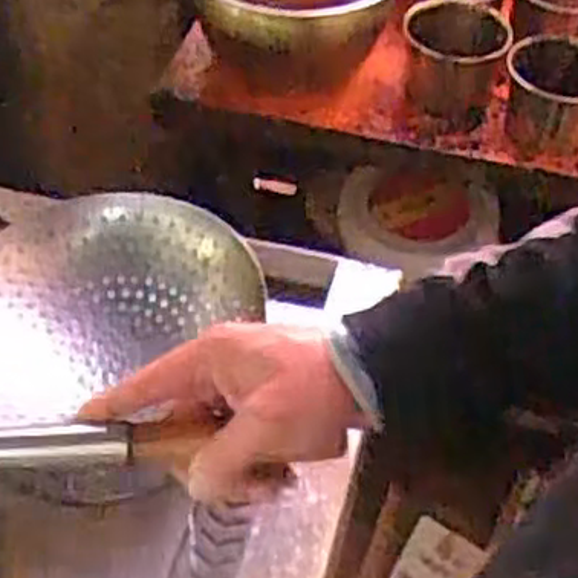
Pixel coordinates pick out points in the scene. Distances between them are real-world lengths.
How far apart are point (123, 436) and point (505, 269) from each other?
0.221 m

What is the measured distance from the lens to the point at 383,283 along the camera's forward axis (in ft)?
3.529

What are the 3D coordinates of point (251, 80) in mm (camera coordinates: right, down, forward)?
(-49, -276, 1342)

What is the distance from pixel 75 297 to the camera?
3.396 feet

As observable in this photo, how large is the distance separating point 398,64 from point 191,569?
734mm

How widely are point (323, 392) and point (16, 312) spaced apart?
1.809 ft

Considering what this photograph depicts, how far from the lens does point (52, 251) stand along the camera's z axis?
1038mm

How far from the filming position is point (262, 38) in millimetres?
1242

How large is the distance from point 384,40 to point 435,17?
3.09 inches

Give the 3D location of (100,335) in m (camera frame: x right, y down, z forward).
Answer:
(-0.180, 0.043, 1.017)

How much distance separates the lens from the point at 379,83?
1300 millimetres

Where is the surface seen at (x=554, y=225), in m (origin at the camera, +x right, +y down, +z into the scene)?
(0.146, -0.035, 0.555)

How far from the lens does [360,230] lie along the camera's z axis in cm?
149.0

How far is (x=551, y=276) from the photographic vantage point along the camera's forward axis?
21.38 inches

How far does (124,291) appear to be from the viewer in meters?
1.047

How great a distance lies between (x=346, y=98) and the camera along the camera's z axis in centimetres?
128.3

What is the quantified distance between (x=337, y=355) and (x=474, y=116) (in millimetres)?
848
